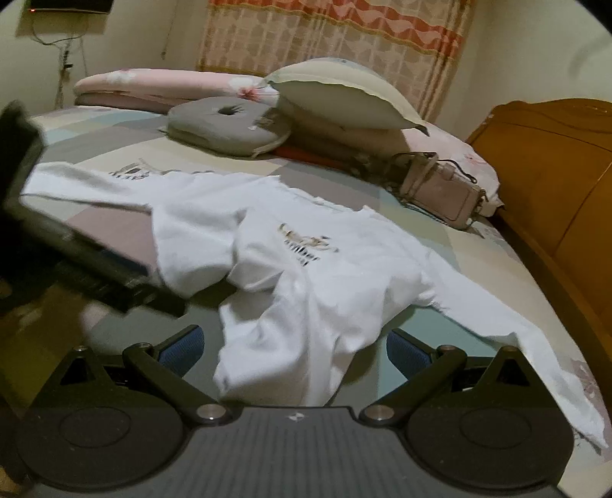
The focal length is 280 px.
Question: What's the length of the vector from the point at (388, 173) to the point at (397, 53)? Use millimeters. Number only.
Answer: 1915

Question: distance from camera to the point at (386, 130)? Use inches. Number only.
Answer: 29.2

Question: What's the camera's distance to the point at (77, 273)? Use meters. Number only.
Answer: 0.119

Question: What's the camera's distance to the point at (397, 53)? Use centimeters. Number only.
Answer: 181.9

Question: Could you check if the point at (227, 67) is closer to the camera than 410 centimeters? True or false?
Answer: True.

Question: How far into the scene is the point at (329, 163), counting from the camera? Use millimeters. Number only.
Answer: 753

